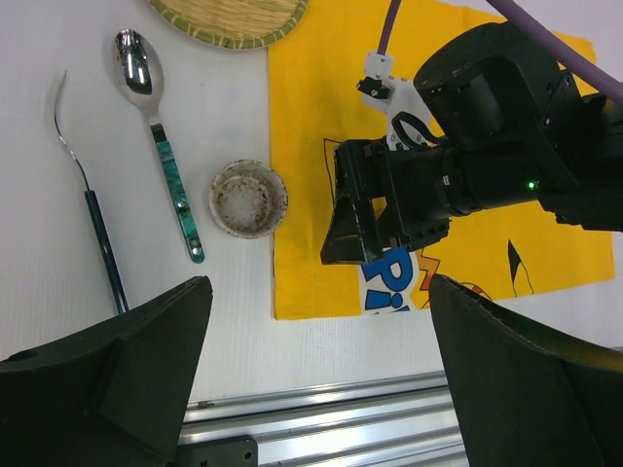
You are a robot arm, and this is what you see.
1. Reading the picture as a north-up map, is the teal-handled spoon seen at (161, 135) further north than the dark-handled fork seen at (92, 214)?
yes
2. Which arrow key, left or right, moves a cursor on this image from the cup seen at (248, 199) toward the dark-handled fork seen at (92, 214)?
left
3. Would the teal-handled spoon seen at (161, 135) survive a crop that discards the left half of the image?
no
4. Should a gripper that must stay clear of the cup seen at (248, 199) avoid moving right from the dark-handled fork seen at (92, 214), as seen by the camera?
yes
5. After applying np.flipud to the image, which would appear lower, the teal-handled spoon seen at (161, 135) or the dark-handled fork seen at (92, 214)?
the teal-handled spoon
